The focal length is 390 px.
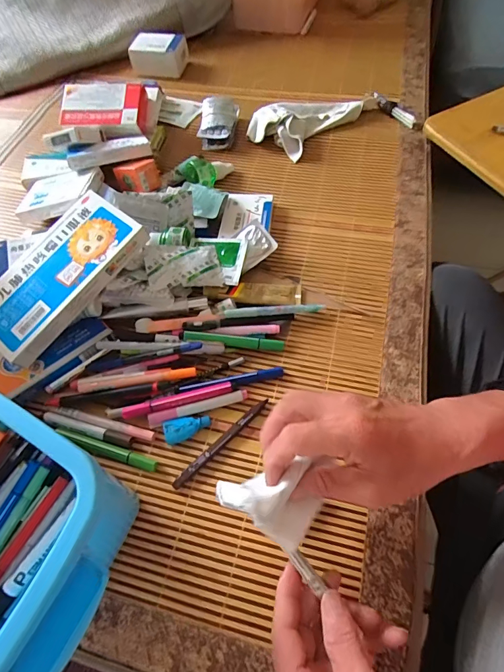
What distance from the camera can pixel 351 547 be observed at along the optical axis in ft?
1.21

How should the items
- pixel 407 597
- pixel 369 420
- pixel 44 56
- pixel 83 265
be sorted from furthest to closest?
pixel 44 56
pixel 83 265
pixel 407 597
pixel 369 420

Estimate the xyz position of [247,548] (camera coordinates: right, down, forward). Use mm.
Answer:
(-4, 202, 374)

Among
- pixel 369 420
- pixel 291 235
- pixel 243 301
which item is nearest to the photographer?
pixel 369 420

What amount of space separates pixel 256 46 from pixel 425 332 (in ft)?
2.46

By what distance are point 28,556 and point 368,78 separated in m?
1.02

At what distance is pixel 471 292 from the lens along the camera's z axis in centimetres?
51.8

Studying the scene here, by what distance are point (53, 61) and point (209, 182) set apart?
549 millimetres

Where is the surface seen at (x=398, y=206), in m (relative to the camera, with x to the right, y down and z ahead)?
(0.220, -0.195, 0.592)

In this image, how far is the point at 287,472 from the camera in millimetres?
310

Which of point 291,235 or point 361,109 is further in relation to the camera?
point 361,109

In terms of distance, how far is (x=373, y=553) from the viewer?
362 millimetres

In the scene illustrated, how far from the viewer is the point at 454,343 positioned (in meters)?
0.50

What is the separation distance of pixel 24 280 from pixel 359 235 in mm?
445

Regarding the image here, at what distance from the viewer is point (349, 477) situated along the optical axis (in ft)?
0.98

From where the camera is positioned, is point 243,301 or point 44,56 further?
point 44,56

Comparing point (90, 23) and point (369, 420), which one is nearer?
point (369, 420)

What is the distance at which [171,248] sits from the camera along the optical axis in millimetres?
518

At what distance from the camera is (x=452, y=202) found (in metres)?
1.16

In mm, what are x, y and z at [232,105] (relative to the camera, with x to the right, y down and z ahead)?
(-35, -414, 708)

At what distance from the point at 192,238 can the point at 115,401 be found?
0.25m

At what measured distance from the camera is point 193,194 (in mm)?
569

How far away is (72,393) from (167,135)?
1.700ft
